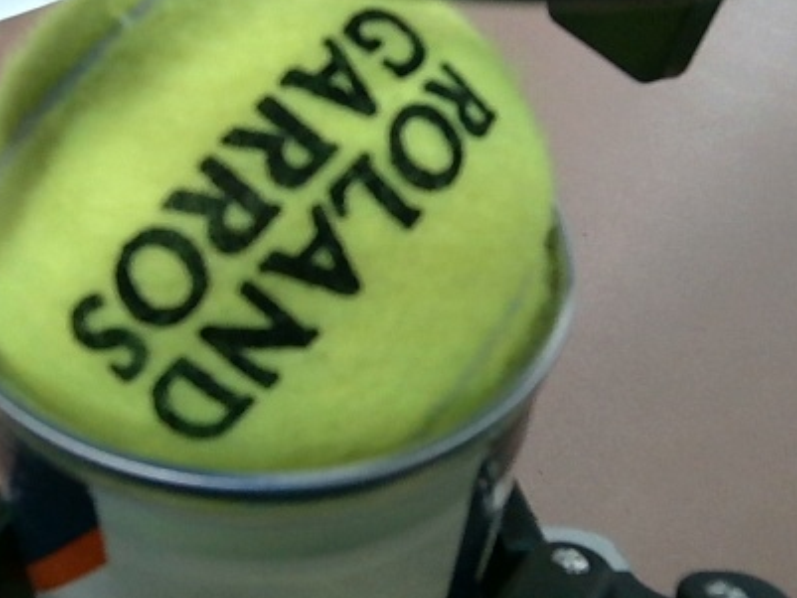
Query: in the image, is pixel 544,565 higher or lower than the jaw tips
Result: Lower
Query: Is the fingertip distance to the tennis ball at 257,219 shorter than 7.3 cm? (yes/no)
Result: No
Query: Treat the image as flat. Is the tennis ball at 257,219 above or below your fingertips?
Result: Above
